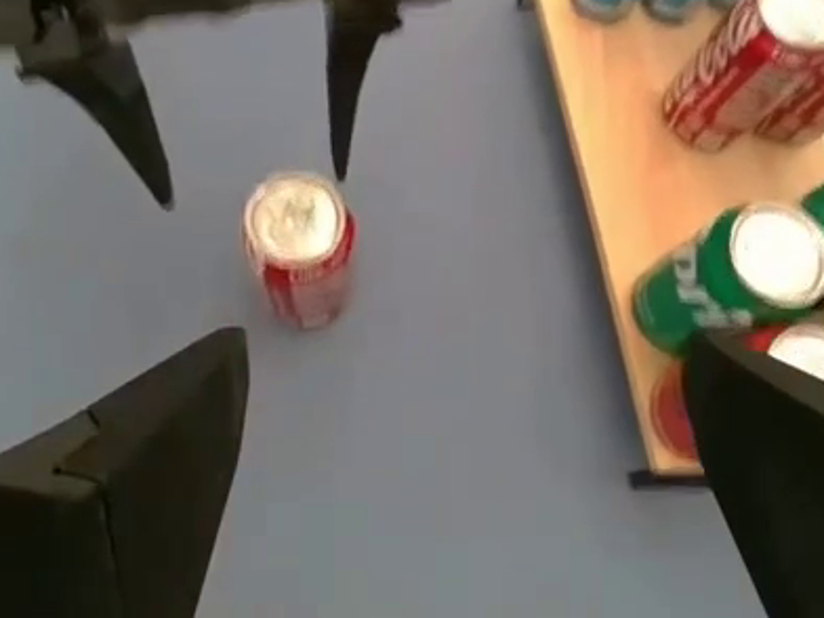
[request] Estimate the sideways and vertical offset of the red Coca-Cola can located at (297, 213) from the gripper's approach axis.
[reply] left 7.2 centimeters, down 5.8 centimeters
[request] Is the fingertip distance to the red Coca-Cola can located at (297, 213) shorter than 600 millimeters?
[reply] yes
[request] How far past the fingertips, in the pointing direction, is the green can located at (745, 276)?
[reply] 21.8 centimeters
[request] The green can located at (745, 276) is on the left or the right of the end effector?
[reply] right
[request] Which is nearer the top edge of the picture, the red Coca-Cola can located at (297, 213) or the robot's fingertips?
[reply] the red Coca-Cola can located at (297, 213)
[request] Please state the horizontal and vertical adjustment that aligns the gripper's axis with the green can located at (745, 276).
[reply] right 15.8 centimeters, down 7.9 centimeters
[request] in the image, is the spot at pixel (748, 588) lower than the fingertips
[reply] yes
